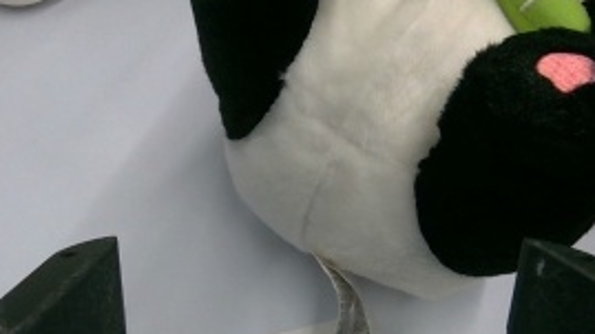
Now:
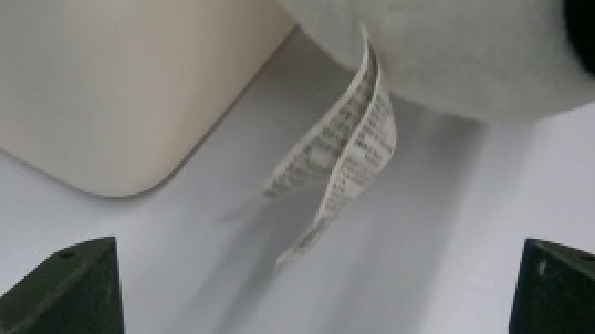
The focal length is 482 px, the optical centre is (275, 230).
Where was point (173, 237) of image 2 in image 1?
[157, 277]
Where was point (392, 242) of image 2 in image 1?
hidden
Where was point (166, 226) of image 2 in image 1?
[150, 265]
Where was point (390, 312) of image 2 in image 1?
out of view
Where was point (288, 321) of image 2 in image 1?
out of view
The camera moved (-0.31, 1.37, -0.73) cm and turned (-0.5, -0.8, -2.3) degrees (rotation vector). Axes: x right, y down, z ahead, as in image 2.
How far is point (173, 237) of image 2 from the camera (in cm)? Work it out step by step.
Match in image 1: (157, 277)
Lens distortion: small
Corrected for the turn = (157, 277) rotated by (0.5, 0.8, 2.3) degrees = (162, 268)
Shift in y = 268 - 237 = 31 px
Pixels from centre = 268 - 230 = 38 px
Depth = (focal length · move down - pixels from centre · move ahead) / shift = (482 · 1.37 - 38 · (-0.73)) / 31 = (660.34 - (-27.74)) / 31 = 688.08 / 31 = 22.2 cm
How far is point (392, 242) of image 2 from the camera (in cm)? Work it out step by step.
Match in image 1: hidden, so can't triangulate
Estimated depth ≈ 22.8 cm
